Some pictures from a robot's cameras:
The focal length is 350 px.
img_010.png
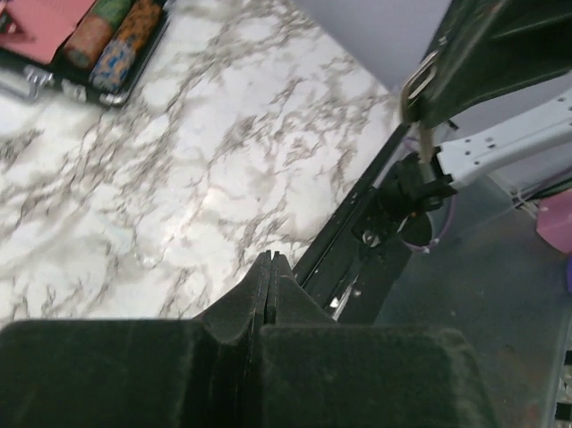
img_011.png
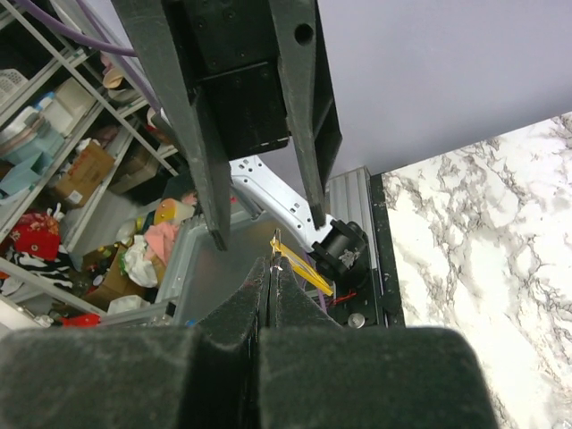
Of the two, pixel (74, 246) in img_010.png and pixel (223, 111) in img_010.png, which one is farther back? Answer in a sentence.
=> It's pixel (223, 111) in img_010.png.
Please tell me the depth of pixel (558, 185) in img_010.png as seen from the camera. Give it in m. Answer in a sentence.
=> It's roughly 0.72 meters from the lens.
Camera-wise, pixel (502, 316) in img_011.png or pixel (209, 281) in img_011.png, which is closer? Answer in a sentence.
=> I'd say pixel (502, 316) in img_011.png.
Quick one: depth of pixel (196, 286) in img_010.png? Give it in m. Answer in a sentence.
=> I'd estimate 0.46 meters.
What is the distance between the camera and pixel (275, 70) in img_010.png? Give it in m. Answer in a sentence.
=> The camera is 0.66 meters from pixel (275, 70) in img_010.png.
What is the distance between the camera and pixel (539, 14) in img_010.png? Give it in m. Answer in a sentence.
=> I'd say 0.13 meters.
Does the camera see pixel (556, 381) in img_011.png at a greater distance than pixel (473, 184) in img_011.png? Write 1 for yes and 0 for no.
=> 0
